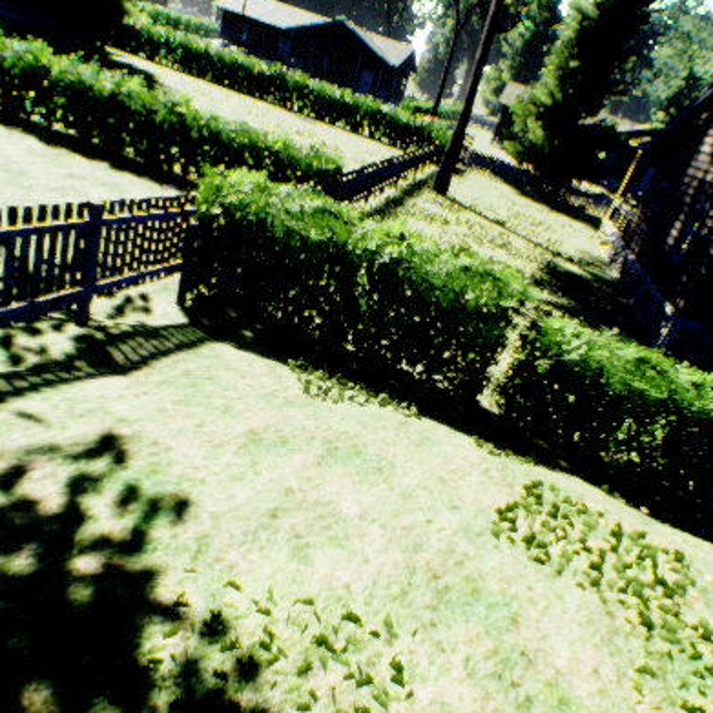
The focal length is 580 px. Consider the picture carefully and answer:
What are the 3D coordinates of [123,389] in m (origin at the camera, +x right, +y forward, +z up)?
(-2.29, 5.72, -0.34)

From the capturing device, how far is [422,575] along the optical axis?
13.0 ft

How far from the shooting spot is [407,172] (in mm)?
27305

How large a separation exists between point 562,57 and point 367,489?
3586 cm

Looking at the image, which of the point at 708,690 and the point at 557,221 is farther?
the point at 557,221

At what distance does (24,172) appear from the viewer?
43.2 ft

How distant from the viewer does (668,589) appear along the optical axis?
4.37 m

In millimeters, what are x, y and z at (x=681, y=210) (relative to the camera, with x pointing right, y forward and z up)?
(9653, 17654, 4284)

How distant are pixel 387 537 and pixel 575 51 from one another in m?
39.7

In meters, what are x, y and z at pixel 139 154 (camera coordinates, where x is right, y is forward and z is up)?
(-5.93, 16.43, 5.48)

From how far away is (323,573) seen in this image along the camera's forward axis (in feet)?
12.3

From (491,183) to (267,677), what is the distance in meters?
37.5

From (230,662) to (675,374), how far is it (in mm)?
7559

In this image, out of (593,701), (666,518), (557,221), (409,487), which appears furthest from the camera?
(557,221)

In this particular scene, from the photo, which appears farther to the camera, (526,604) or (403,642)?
(526,604)

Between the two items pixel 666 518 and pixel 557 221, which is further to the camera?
pixel 557 221

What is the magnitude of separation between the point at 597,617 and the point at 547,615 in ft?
1.29

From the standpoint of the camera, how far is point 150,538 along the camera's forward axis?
12.1 ft

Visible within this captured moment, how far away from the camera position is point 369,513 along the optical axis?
15.0 feet

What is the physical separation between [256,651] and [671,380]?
6.79 m

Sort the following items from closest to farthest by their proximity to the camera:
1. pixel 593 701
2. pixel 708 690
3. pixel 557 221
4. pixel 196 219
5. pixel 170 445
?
pixel 593 701 → pixel 708 690 → pixel 170 445 → pixel 196 219 → pixel 557 221

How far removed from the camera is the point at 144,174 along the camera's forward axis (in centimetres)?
1587

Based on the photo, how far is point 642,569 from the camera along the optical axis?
4.69m
